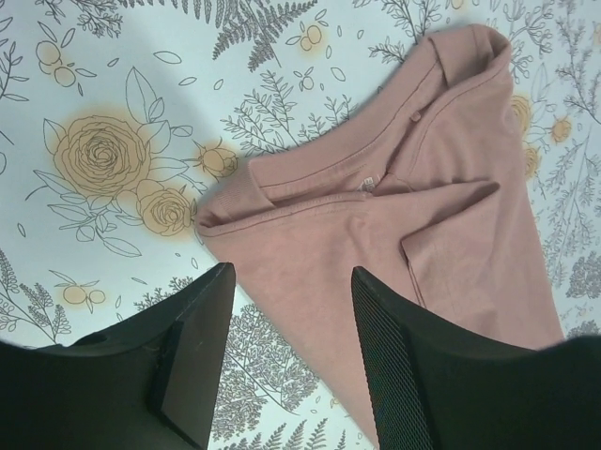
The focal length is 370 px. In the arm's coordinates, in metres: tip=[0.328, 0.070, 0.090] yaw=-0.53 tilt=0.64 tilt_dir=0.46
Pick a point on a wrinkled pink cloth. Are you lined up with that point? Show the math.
Wrinkled pink cloth: at (409, 194)
Going straight down, the gripper lands at: (246, 222)
Gap right in the picture ≈ 0.104 m
Gap up in the picture ≈ 0.009 m
Picture right, in the arm's axes = (cos(yaw), sin(yaw)) = (cos(-0.53), sin(-0.53)) = (0.863, -0.506)
Picture up, in the arm's axes = (-sin(yaw), cos(yaw)) = (0.506, 0.863)
Move = gap right × picture right + gap up × picture up = 0.104 × (0.863, -0.506) + 0.009 × (0.506, 0.863) = (0.094, -0.045) m
Target = tip + move = (0.328, 0.070) + (0.094, -0.045) = (0.422, 0.025) m
Distance to move = √(0.094² + (-0.045)²) = 0.104 m
Lined up (within 0.02 m)? 0.104 ≥ 0.02, so no
